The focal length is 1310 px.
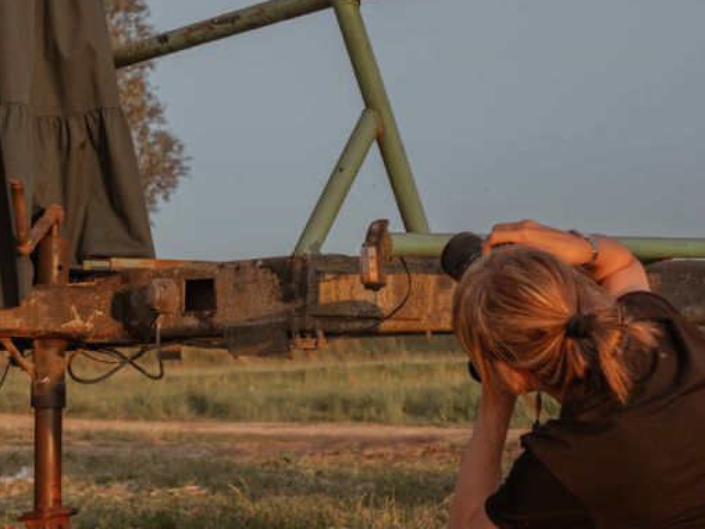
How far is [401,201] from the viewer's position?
13.1ft

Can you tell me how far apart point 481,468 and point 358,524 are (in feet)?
10.0

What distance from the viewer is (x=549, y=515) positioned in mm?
2442

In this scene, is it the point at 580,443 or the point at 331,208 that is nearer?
the point at 580,443

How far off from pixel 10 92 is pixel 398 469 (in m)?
5.57

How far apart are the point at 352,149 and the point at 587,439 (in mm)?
1691

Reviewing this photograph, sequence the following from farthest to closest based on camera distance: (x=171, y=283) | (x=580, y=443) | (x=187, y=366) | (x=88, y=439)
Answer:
(x=187, y=366)
(x=88, y=439)
(x=171, y=283)
(x=580, y=443)

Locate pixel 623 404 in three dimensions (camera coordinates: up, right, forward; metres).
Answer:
(-0.26, 0.50, 2.41)

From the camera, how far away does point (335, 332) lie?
3.55 m

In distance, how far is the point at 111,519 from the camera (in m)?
5.95

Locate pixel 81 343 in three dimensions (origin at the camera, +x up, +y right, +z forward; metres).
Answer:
(-0.23, -0.79, 3.81)

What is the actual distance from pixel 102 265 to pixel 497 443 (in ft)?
5.27

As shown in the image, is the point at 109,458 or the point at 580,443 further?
the point at 109,458

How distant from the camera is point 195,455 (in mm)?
11270

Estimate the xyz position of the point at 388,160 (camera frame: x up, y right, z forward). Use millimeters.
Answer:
(317, 110, 4015)

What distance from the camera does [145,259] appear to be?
3.93 metres

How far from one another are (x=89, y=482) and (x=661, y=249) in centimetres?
567

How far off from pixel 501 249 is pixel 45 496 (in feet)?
6.04

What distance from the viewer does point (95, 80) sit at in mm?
3969

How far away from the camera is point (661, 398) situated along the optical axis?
2427 millimetres

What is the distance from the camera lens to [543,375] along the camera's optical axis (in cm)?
244

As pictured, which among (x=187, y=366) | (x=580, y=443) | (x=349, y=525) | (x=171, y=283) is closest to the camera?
(x=580, y=443)

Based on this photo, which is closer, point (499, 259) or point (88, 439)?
point (499, 259)
